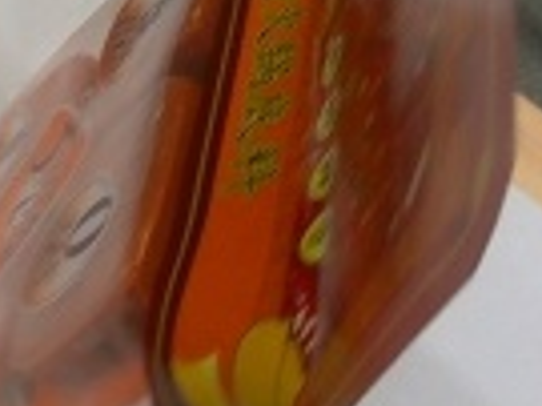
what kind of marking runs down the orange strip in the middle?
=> a column of dark, Chinese-looking characters
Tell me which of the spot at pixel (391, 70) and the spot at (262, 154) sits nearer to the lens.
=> The spot at pixel (391, 70) is the nearer one.
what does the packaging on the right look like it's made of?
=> It looks like thin, shiny plastic film.
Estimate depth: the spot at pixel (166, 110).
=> Somewhere near 7 in.
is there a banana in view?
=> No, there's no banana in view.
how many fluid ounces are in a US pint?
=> 16 fluid ounces
